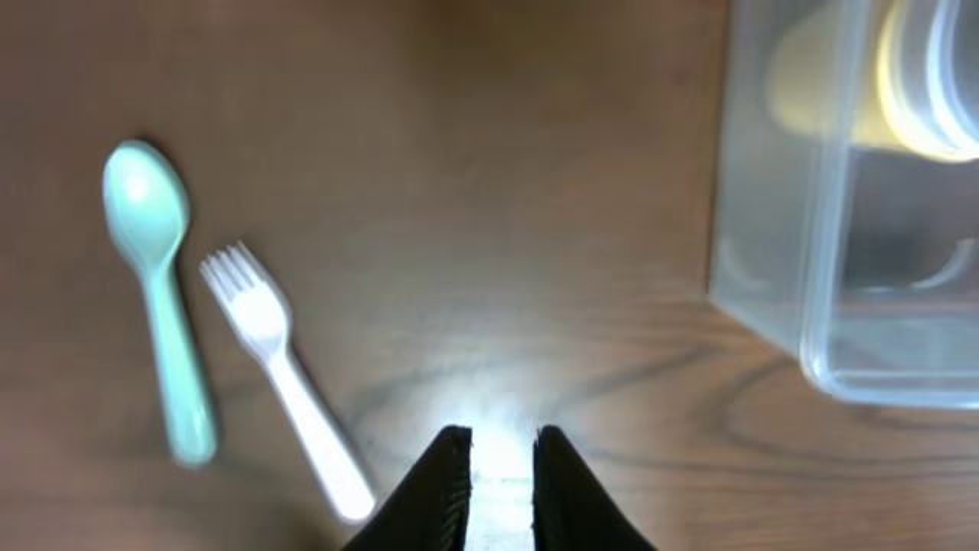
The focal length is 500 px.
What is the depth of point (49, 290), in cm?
24.1
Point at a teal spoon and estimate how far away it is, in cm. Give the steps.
Location: (147, 211)
Opposite edges: (129, 142), (209, 459)
Span in the image = sqrt((209 - 129)^2 + (459 - 142)^2) = 327 px
Actual span: about 16.2 cm
Distance from the camera = focal length * actual span / span in the image = 500 * 16.2 / 327 = 24.8 cm
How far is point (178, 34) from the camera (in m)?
0.225
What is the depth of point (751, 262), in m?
0.270
